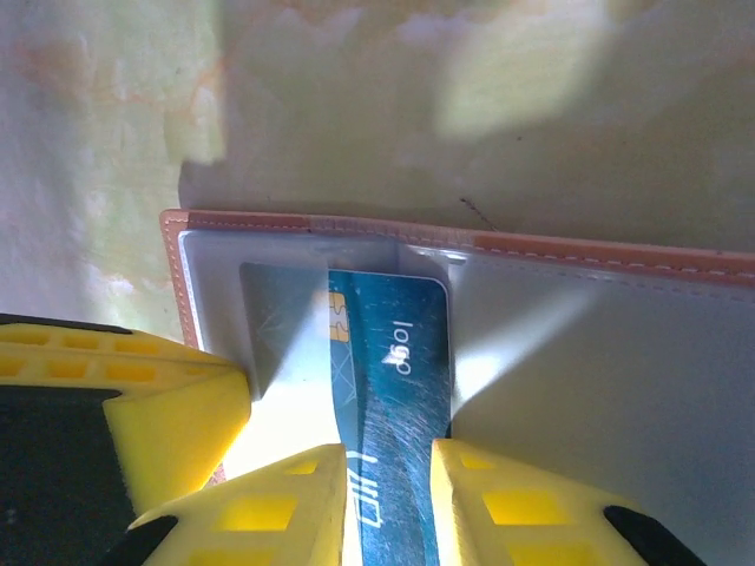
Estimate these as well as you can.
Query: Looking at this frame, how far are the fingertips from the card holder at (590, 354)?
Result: The gap from the gripper tips to the card holder at (590, 354) is around 0.044 m.
